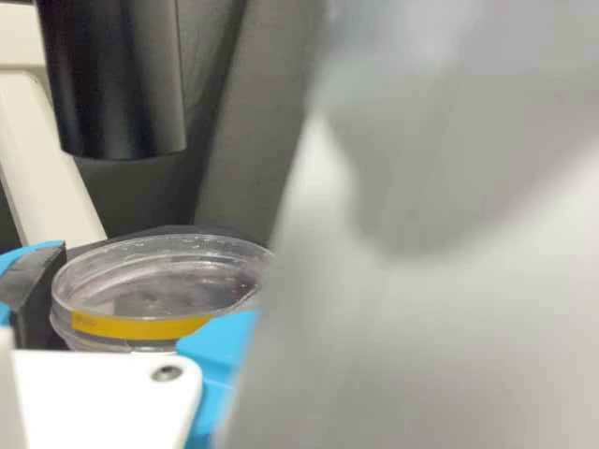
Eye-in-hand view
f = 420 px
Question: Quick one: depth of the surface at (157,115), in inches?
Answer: 5.3 in

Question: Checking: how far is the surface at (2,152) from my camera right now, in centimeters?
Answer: 24.6 cm

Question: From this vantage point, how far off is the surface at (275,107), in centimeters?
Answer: 76.1 cm

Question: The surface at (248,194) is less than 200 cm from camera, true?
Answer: yes

